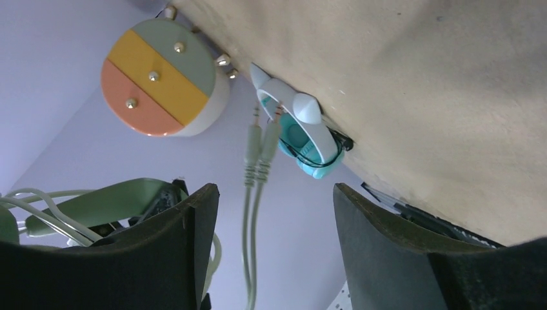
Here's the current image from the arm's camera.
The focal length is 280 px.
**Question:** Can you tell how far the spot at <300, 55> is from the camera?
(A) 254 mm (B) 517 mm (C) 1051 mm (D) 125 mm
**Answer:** A

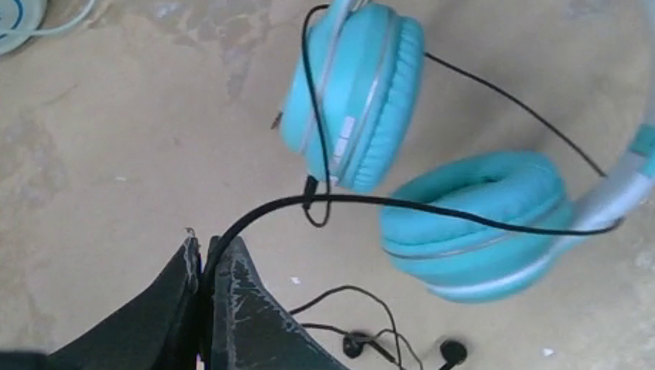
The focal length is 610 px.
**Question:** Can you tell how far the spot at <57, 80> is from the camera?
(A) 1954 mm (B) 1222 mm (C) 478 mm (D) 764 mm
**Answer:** C

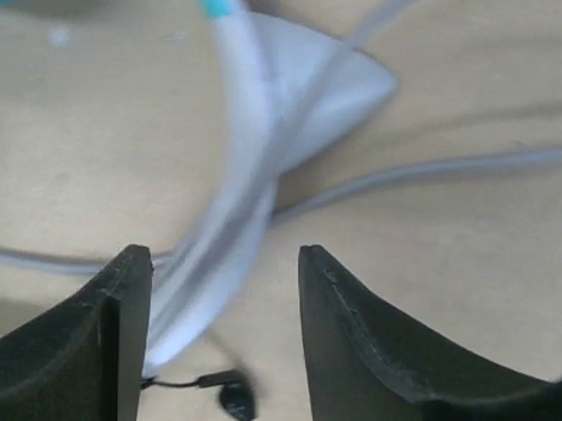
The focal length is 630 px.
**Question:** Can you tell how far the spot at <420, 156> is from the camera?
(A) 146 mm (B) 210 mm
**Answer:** B

